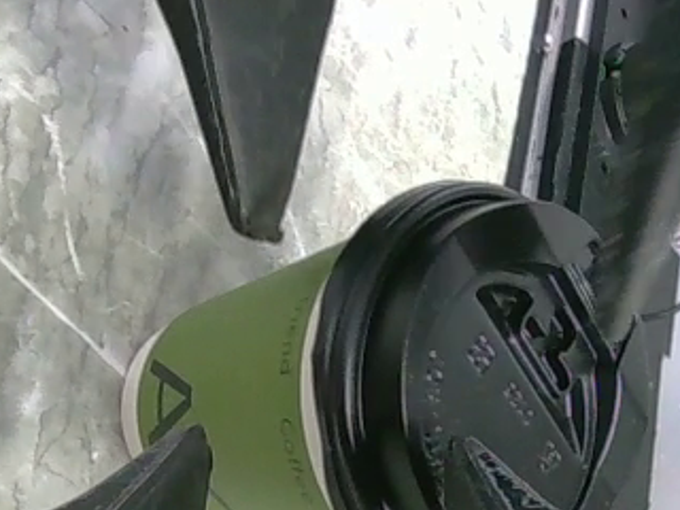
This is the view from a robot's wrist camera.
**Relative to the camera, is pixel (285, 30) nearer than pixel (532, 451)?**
No.

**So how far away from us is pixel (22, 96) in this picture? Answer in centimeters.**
Roughly 23.7 cm.

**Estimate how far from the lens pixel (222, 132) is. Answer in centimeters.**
Roughly 17.5 cm.

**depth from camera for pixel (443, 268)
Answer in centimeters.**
Roughly 14.8 cm.

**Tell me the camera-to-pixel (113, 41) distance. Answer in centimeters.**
Roughly 26.0 cm.

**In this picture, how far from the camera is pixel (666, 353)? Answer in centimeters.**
Roughly 45.7 cm.

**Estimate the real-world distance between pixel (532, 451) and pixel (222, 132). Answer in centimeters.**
Roughly 8.9 cm.

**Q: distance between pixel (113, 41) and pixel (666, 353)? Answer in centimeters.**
Roughly 34.0 cm.

